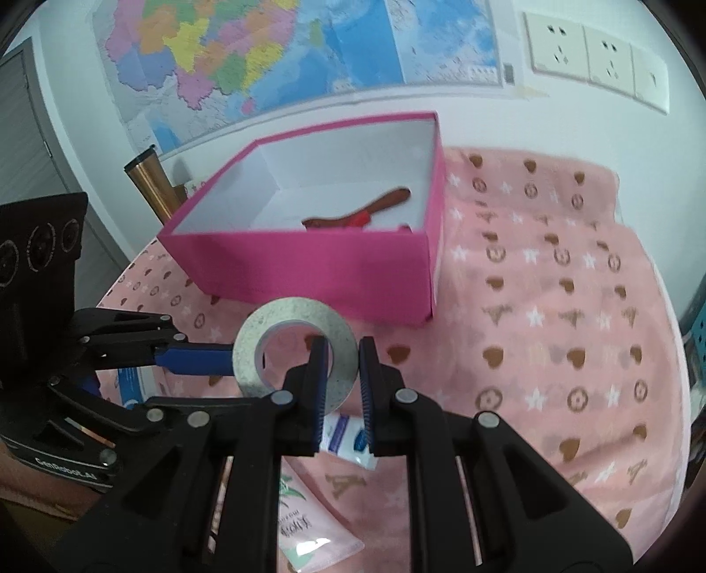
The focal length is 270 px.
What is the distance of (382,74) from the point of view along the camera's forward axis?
0.29 meters

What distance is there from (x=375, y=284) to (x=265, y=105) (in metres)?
0.39

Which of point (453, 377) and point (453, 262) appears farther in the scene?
point (453, 262)

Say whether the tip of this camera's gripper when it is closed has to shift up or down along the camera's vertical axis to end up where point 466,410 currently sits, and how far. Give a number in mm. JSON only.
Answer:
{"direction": "down", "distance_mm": 58}

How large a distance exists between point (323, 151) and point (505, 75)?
0.946 feet

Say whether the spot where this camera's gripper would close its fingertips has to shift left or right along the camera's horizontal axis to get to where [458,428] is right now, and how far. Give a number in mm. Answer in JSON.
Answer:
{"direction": "right", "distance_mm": 32}

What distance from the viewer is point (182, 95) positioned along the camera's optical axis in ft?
1.32

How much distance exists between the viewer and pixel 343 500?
0.14 m

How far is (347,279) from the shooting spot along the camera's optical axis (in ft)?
0.66

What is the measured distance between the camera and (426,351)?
20.3cm

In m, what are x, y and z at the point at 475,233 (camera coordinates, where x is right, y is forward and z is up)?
(0.150, 0.277, 0.048)

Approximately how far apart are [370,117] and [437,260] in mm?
228

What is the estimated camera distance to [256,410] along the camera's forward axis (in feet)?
0.23

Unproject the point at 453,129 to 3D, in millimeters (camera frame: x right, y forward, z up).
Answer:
(154, 313, 204)

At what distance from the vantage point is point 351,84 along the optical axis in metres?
0.32

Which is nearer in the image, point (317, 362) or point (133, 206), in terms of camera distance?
point (317, 362)

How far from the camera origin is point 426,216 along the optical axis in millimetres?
152

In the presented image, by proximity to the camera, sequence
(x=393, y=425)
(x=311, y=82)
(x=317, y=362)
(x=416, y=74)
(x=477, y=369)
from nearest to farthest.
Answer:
(x=393, y=425) → (x=317, y=362) → (x=477, y=369) → (x=416, y=74) → (x=311, y=82)

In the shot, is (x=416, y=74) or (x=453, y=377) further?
(x=416, y=74)

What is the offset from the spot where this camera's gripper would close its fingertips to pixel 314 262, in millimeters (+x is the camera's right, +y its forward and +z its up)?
(-21, 68, 46)

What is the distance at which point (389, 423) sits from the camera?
7.1cm

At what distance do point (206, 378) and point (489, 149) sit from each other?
439 millimetres

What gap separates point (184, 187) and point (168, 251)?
40.4 centimetres

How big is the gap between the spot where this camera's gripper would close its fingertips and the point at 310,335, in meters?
0.12

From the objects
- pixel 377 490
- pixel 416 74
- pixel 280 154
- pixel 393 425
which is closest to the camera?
pixel 393 425

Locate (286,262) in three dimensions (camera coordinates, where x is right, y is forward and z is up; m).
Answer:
(-0.044, 0.208, 0.011)

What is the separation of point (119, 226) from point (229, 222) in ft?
4.25
